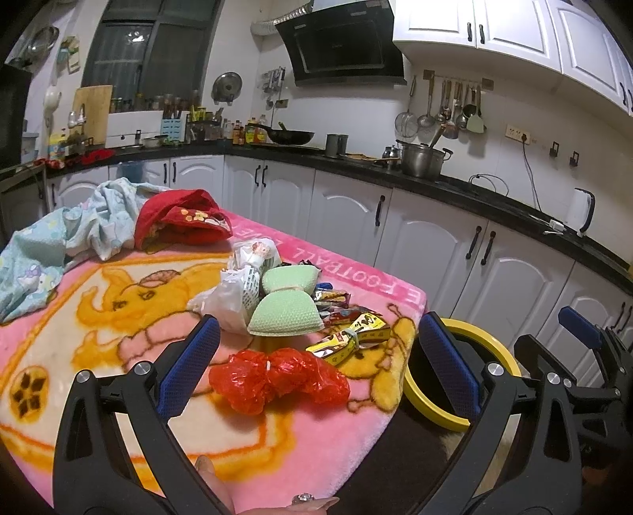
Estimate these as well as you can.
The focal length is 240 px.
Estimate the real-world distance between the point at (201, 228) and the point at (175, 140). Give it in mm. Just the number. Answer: 1702
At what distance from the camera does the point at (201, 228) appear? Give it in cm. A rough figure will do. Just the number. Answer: 48
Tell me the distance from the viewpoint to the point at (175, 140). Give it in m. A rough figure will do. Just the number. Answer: 1.61
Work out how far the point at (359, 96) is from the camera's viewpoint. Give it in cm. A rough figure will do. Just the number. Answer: 139
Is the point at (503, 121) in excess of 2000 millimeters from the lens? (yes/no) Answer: No.
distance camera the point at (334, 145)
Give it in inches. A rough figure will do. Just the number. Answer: 53
